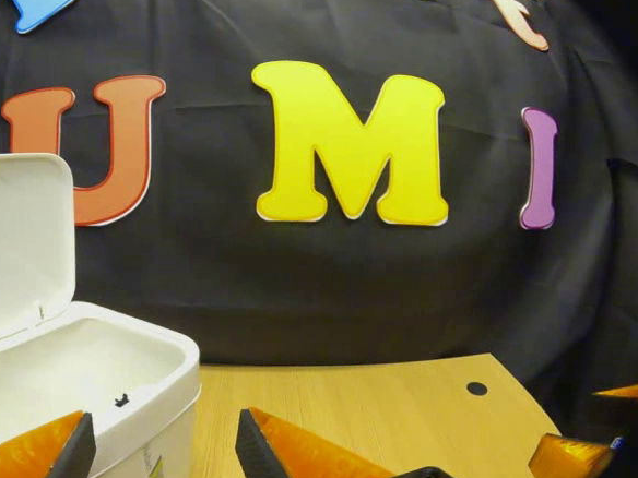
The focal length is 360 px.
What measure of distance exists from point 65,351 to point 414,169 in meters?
0.588

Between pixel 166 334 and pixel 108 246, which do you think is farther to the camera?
pixel 108 246

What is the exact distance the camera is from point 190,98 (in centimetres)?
48.9

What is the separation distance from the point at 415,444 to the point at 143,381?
442mm

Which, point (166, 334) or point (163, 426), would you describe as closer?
point (163, 426)

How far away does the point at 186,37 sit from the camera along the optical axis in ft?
1.571

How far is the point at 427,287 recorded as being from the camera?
0.643 meters

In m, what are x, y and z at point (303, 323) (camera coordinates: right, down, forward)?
(-0.023, 0.165, 0.599)

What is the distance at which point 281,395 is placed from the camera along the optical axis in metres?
0.555

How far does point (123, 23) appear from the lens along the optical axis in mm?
445

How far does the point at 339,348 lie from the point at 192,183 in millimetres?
429

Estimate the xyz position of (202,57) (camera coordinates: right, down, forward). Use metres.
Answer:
(-0.155, -0.348, 0.488)

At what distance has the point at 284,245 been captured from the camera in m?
0.547

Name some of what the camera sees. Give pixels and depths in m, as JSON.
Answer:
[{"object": "bin", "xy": [140, 476], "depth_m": 0.181}]

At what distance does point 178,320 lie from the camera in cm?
53.5

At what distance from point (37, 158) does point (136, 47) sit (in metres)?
0.375

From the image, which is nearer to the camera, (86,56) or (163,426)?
(163,426)

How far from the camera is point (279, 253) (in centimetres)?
54.8
